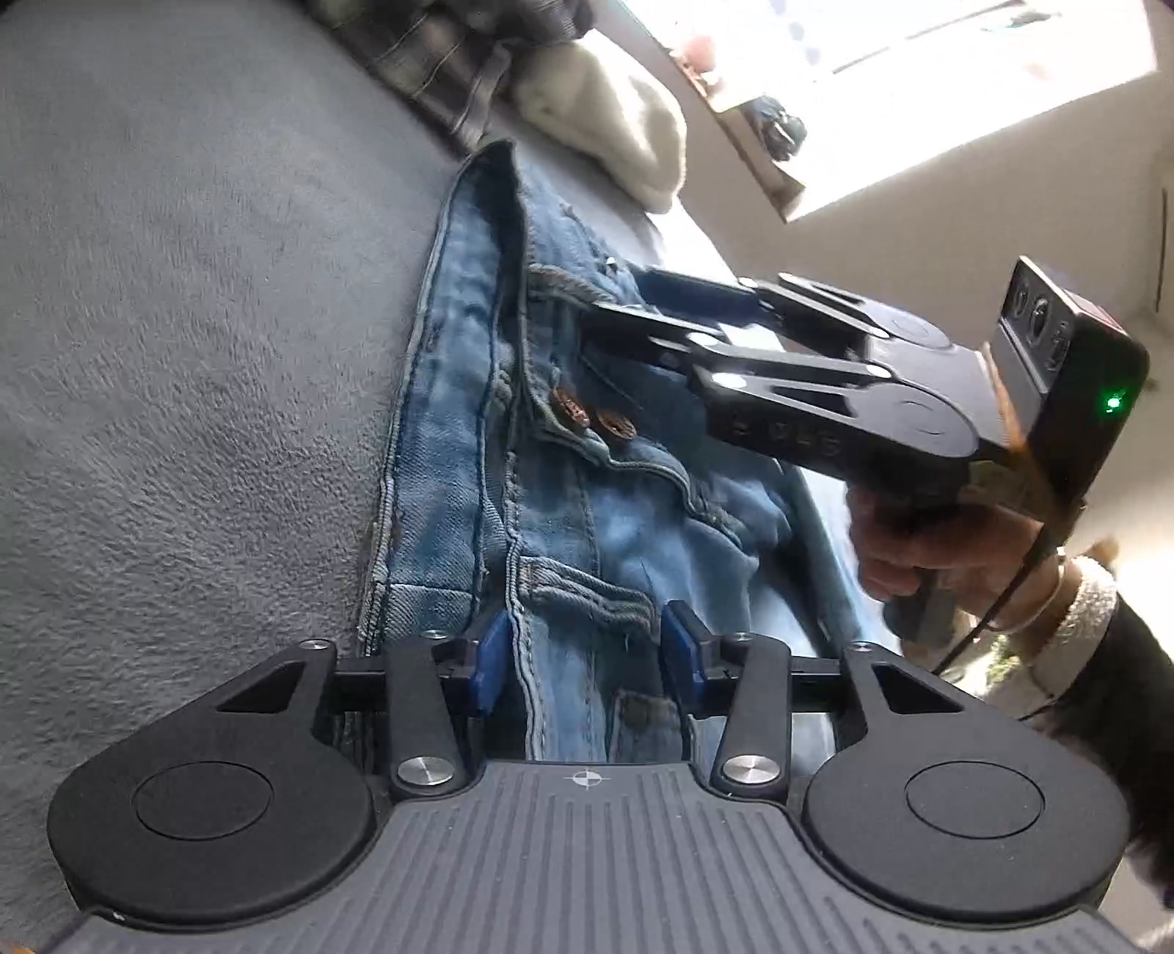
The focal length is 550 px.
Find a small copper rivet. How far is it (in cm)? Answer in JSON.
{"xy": [572, 412], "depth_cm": 19.0}
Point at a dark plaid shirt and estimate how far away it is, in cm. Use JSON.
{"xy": [442, 54], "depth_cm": 24.5}
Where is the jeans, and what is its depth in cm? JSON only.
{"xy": [544, 514], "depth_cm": 16.5}
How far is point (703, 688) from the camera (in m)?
0.094
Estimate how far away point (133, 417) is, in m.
0.083
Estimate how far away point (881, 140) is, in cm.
131.0
